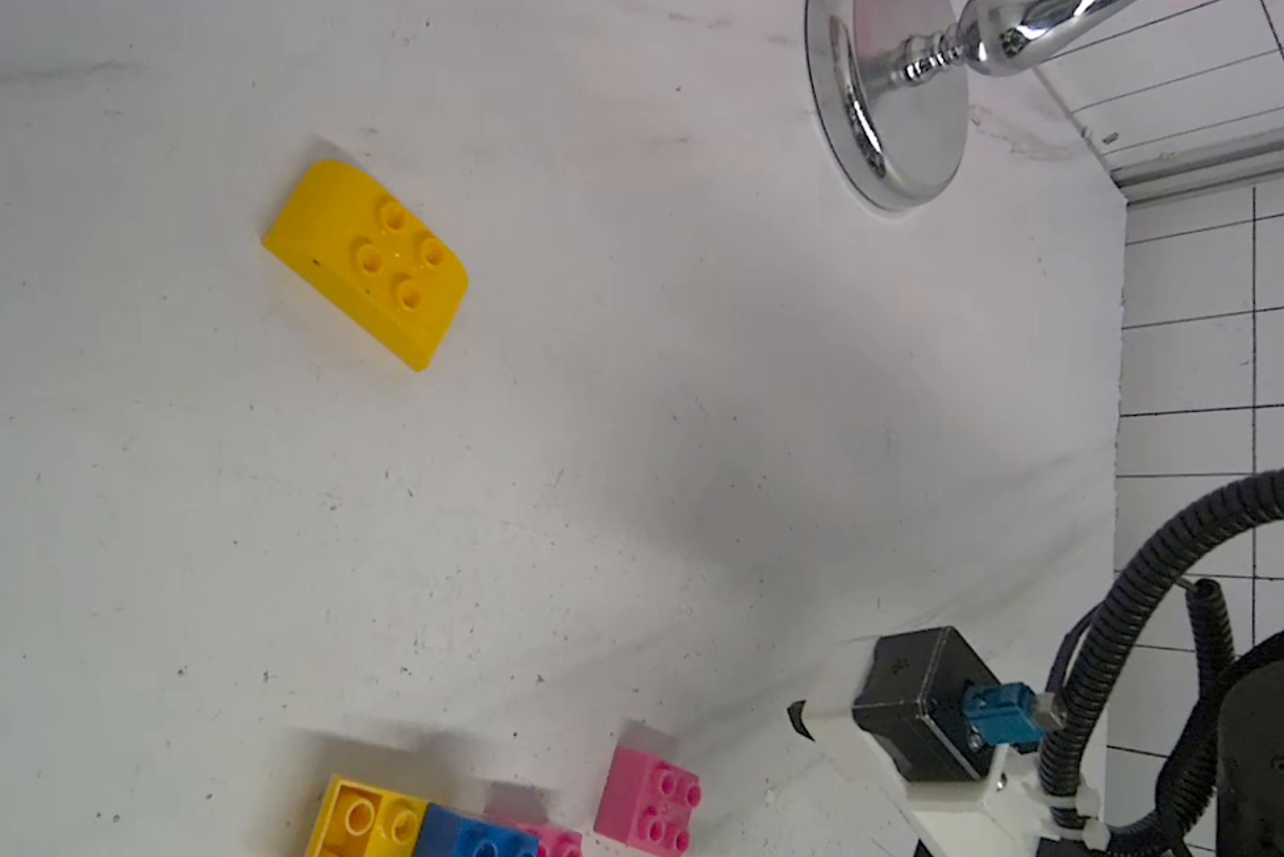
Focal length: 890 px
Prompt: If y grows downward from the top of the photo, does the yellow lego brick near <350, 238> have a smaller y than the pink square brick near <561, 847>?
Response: yes

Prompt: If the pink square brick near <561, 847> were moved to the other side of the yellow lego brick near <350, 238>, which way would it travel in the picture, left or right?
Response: left

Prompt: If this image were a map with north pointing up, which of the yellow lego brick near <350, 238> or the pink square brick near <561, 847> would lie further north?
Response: the yellow lego brick

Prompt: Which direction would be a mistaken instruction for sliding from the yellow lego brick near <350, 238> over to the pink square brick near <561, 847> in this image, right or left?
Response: left

